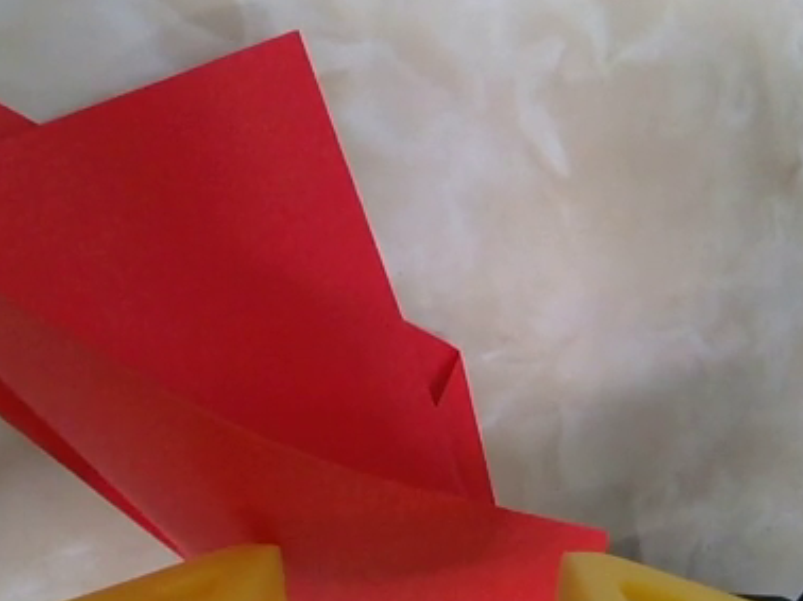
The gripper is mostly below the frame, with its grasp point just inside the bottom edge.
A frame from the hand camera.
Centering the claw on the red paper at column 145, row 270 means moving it 0.038 meters to the left and 0.024 meters up.
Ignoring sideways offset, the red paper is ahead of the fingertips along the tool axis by 0.033 meters.
